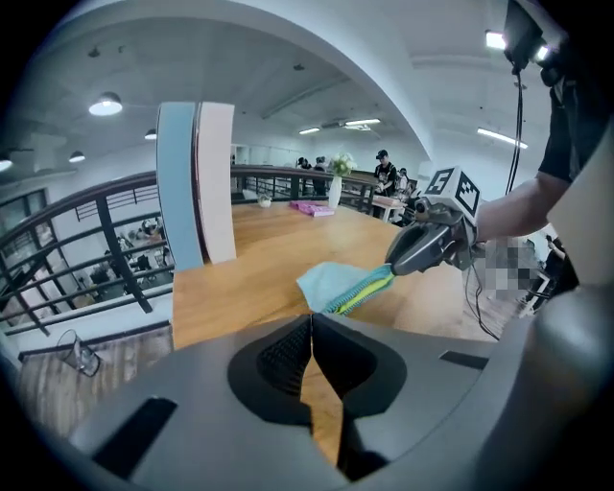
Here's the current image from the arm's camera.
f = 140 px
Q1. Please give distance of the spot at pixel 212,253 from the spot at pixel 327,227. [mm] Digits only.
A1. 437

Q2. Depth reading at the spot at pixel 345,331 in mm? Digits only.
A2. 77

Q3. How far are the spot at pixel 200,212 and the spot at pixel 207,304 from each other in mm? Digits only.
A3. 170

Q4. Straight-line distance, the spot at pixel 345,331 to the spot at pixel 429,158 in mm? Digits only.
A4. 5152

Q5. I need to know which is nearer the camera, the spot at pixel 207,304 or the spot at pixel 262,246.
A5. spot at pixel 207,304

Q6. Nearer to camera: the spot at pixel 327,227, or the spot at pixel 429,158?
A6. spot at pixel 327,227

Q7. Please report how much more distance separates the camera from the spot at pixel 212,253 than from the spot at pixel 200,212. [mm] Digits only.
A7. 42

